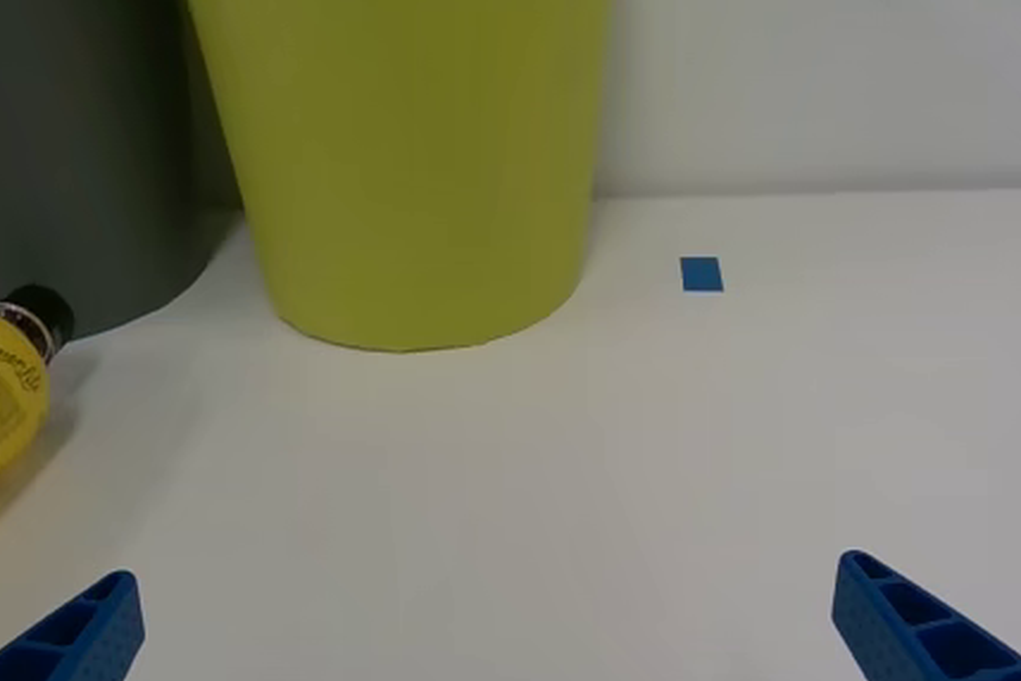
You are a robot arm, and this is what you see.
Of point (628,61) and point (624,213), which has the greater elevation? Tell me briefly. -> It's point (628,61).
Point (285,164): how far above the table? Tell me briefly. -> It's 8.6 cm up.
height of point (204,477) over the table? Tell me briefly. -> It's 0.0 cm up.
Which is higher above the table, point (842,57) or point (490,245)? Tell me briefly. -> It's point (842,57).
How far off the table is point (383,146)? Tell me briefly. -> Its height is 9.6 cm.
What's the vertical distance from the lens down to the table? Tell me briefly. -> The camera is at 20.7 cm.
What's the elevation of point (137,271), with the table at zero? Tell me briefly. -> Its height is 2.4 cm.
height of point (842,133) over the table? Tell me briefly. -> Its height is 3.4 cm.
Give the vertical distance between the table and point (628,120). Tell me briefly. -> Its height is 4.6 cm.
